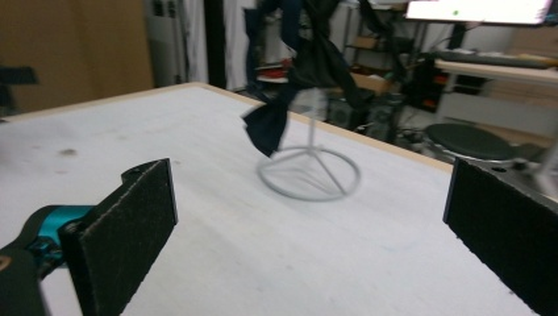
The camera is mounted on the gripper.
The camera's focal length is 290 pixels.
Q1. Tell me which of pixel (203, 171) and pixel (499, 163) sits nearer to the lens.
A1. pixel (203, 171)

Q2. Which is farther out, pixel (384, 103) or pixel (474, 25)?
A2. pixel (384, 103)

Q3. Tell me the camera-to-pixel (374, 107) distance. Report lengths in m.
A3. 1.74 m

